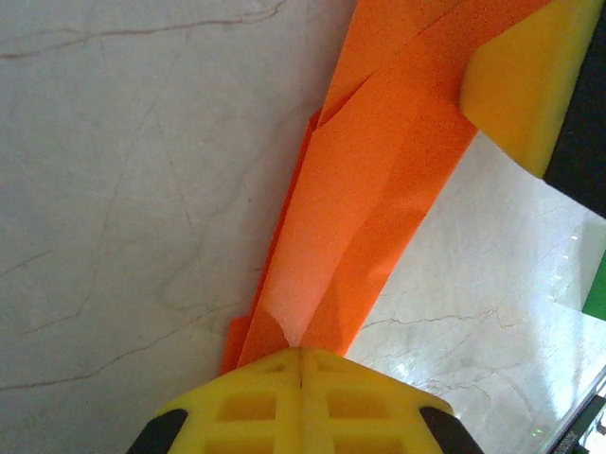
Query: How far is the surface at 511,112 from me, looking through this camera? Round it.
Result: The camera is 0.08 meters from the surface at 511,112.
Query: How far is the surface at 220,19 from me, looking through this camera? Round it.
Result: The camera is 0.06 meters from the surface at 220,19.
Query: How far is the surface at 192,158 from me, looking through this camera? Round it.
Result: The camera is 0.07 meters from the surface at 192,158.
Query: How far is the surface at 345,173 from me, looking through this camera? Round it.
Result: The camera is 0.09 meters from the surface at 345,173.
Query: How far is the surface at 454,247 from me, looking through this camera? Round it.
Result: The camera is 0.13 meters from the surface at 454,247.
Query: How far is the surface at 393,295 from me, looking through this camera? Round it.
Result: The camera is 0.12 meters from the surface at 393,295.
